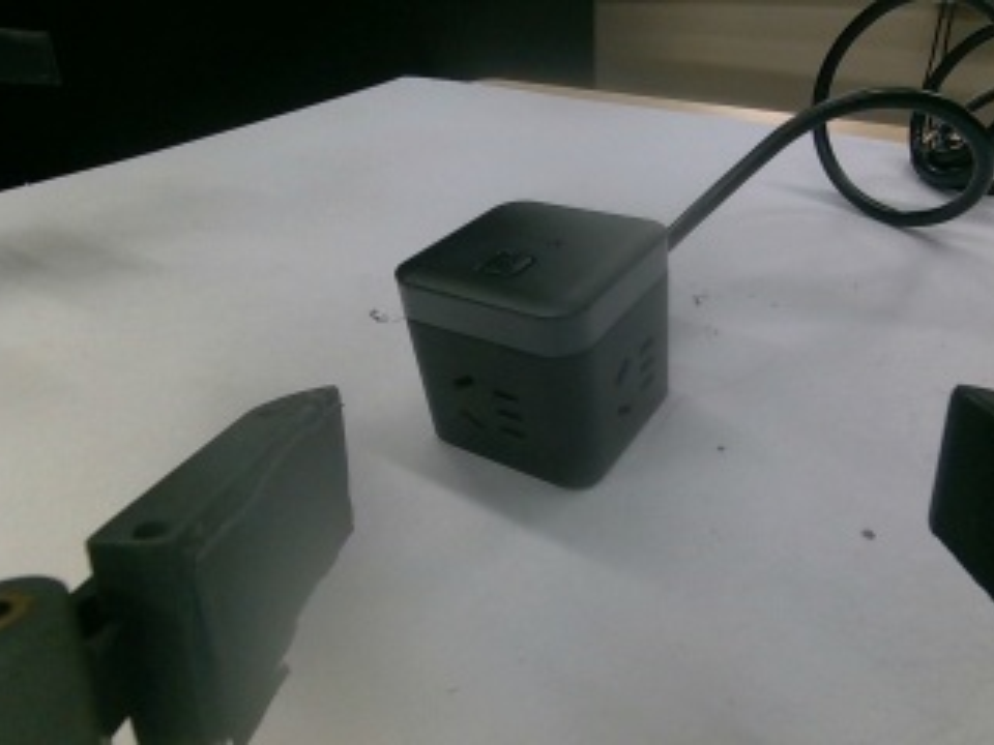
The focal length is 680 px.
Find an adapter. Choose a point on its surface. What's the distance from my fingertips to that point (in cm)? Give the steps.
Where the fingertips would meet: at (633, 411), depth ~ 11.2 cm
Adapter: at (538, 290), depth ~ 16.5 cm
Forward = object depth - fingertip depth = 16.5 - 11.2 = 5.3 cm
Right of the fingertips ~ -1.9 cm
Down from the fingertips ~ -2.6 cm
Distance = sqrt(forward**2 + right**2 + down**2) = sqrt(5.3**2 + (-1.9)**2 + (-2.6)**2) = 6.2 cm
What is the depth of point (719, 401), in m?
0.216
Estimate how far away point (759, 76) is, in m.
1.505
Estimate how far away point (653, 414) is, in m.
0.214
